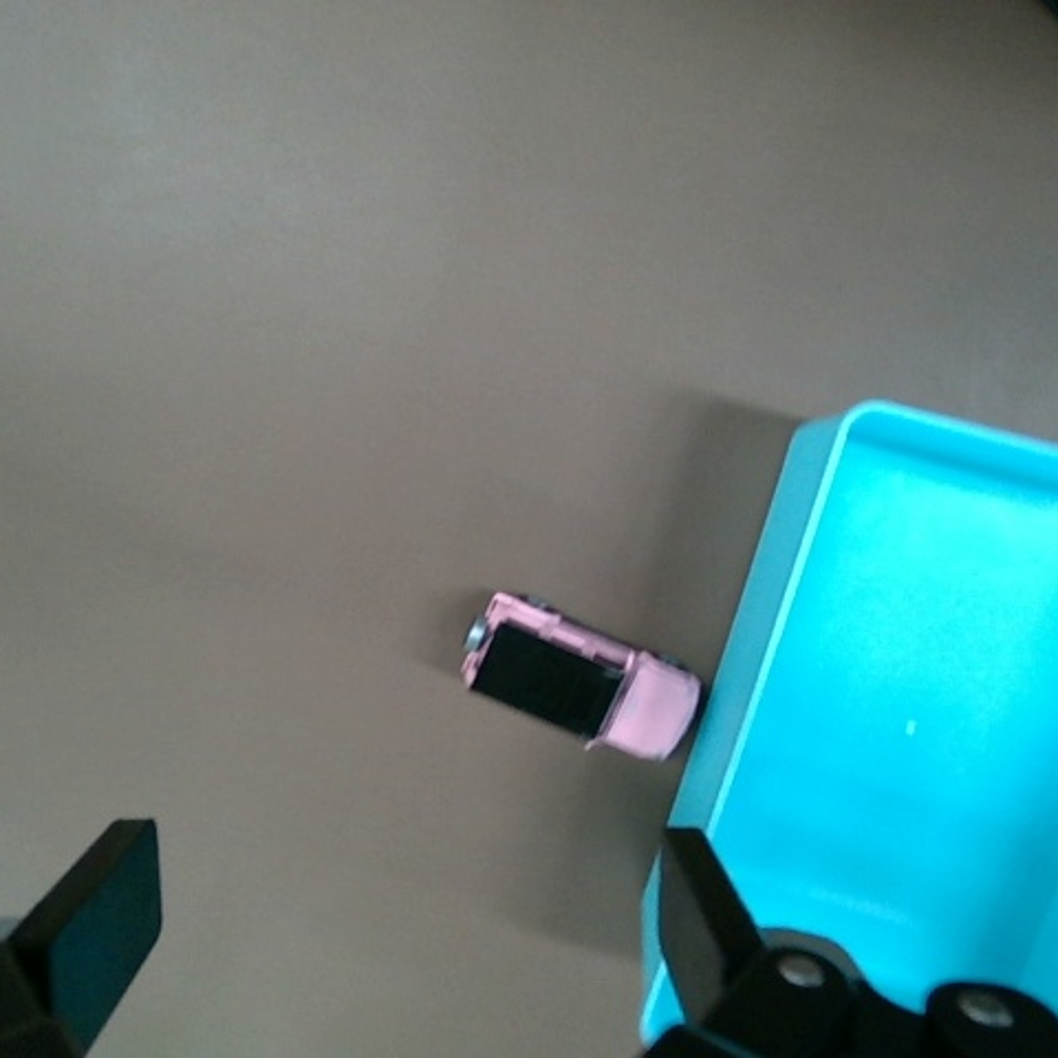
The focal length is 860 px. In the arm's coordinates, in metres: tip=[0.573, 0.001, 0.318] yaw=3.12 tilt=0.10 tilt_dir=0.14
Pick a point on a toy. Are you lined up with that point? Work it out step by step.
Toy: pixel (578, 679)
Going straight down, the gripper lands at: (502, 564)
Offset right in the image: about 0.041 m
Offset up in the image: about -0.053 m
Image right, in the arm's axes = (cos(yaw), sin(yaw)) = (cos(3.12), sin(3.12)) = (-1.000, 0.022)
Image up, in the arm's axes = (-sin(yaw), cos(yaw)) = (-0.022, -1.000)
Move = offset right * image right + offset up * image up = 0.041 * (-1.000, 0.022) + (-0.053) * (-0.022, -1.000) = (-0.040, 0.054) m
New position = tip + move = (0.573, 0.001) + (-0.040, 0.054) = (0.533, 0.055) m
Distance to move = sqrt((-0.040)^2 + 0.054^2) = 0.067 m
Lined up (within 0.02 m)? 0.067 >= 0.02, so no
